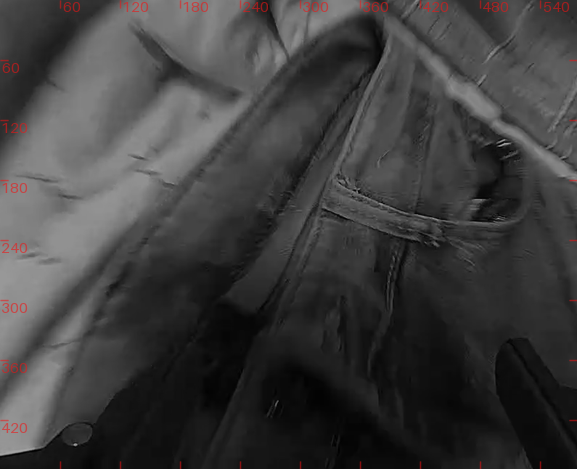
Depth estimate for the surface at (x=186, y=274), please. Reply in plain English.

The surface at (x=186, y=274) sits about 15.4 centimeters away.

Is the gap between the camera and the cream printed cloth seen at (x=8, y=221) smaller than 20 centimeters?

yes

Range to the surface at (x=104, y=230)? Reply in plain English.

Close to 14.6 centimeters.

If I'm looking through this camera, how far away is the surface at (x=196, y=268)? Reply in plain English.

Looks like 15.6 centimeters.

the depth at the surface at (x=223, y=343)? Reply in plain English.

It's roughly 14.9 centimeters from the lens.

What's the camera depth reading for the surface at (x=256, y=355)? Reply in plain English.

15.0 centimeters.

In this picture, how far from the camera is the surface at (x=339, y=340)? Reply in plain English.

Estimated at 16.0 centimeters.

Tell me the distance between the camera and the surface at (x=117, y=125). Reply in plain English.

It's 15.5 centimeters away.

